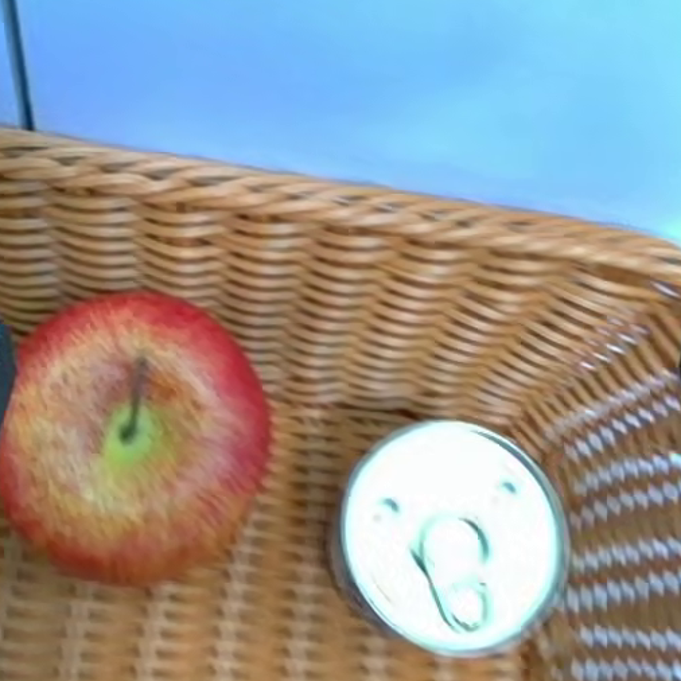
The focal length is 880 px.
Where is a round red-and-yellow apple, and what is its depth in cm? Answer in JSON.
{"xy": [133, 436], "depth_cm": 21.5}
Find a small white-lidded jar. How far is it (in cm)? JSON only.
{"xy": [451, 524], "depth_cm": 25.5}
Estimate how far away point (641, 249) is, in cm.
24.7
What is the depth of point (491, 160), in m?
0.24
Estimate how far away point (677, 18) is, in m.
0.18
